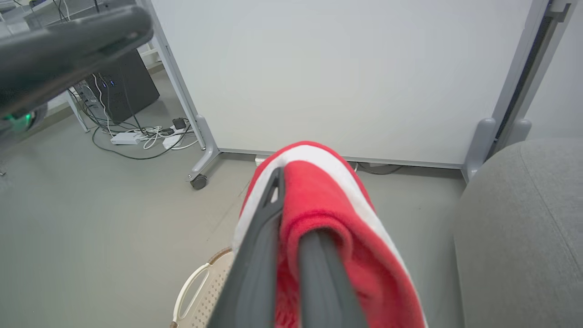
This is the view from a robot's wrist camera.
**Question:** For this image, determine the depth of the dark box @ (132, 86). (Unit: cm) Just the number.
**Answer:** 161.8

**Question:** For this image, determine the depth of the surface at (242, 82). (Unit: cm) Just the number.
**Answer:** 74.4

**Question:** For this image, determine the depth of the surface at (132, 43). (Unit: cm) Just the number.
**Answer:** 11.1

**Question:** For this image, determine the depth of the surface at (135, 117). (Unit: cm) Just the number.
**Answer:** 166.3

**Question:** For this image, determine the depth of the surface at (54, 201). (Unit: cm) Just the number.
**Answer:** 100.5

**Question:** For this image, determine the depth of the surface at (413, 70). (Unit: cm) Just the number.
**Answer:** 56.3

